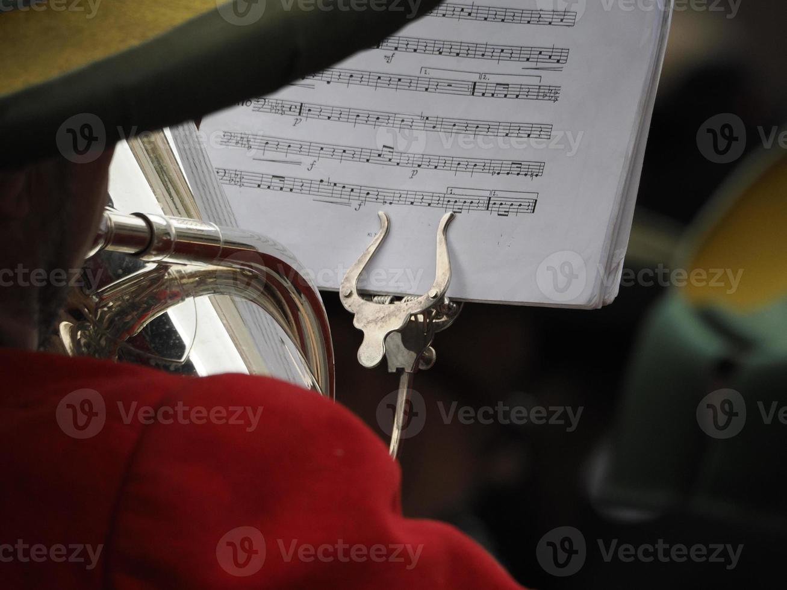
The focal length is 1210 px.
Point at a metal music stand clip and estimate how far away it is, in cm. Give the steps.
Position in the image: (400, 322)
Edge pixels: (386, 215), (391, 454)
Span in pixels = √((391 - 386)² + (454 - 215)²) = 239 px
Actual span ≈ 10.3 cm
Depth = focal length · actual span / span in pixels = 1210 · 10.3 / 239 = 52.1 cm
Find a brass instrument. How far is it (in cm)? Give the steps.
Position in the image: (188, 277)
Edge pixels: (87, 267), (330, 331)
Span in pixels = √((330 - 87)² + (331 - 267)²) = 251 px
Actual span ≈ 9.1 cm
Depth = focal length · actual span / span in pixels = 1210 · 9.1 / 251 = 43.9 cm
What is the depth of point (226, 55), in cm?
29.8
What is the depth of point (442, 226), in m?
0.511
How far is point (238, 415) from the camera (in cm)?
33.6
